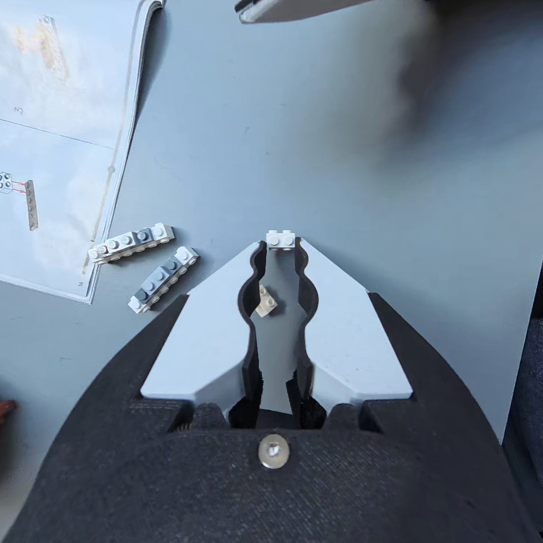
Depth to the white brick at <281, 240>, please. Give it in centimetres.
14.8 cm
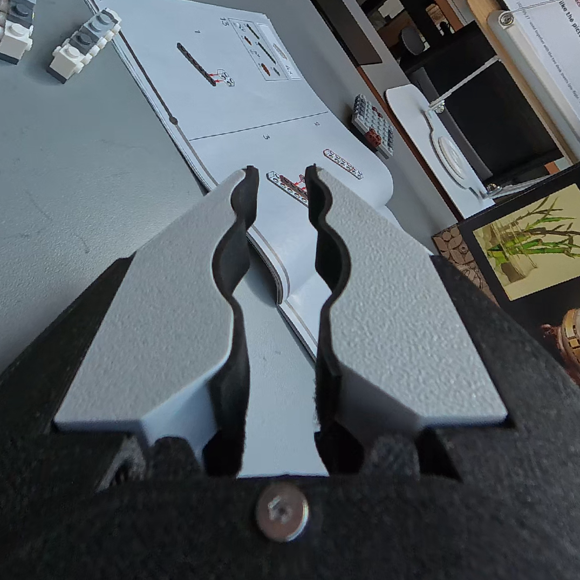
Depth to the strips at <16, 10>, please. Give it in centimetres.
14.6 cm
